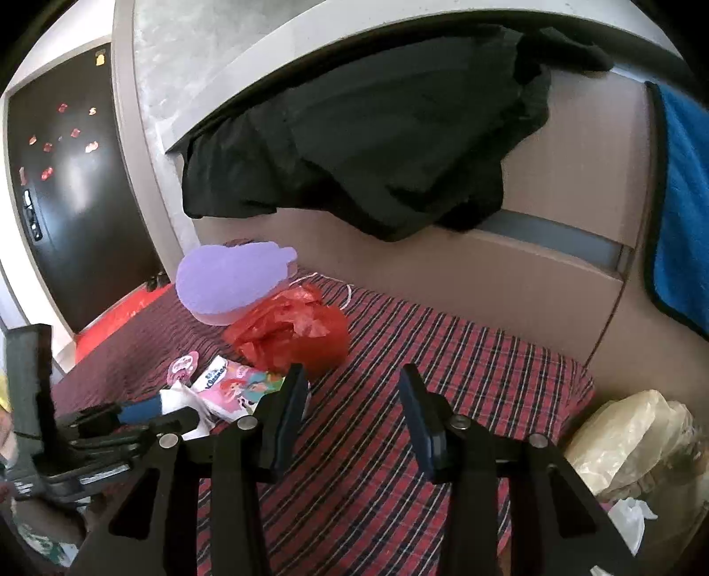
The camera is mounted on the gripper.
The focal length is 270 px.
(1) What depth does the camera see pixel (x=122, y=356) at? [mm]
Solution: It's roughly 297 millimeters from the lens.
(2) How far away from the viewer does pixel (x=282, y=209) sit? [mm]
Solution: 379 millimeters, roughly.
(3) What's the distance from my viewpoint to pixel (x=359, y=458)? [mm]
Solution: I'd say 172 millimeters.
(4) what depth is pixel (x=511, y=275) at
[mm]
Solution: 209 millimeters, roughly.
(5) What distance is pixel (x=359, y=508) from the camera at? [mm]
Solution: 141 millimeters, roughly.
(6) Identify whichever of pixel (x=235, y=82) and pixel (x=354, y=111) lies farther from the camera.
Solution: That would be pixel (x=235, y=82).
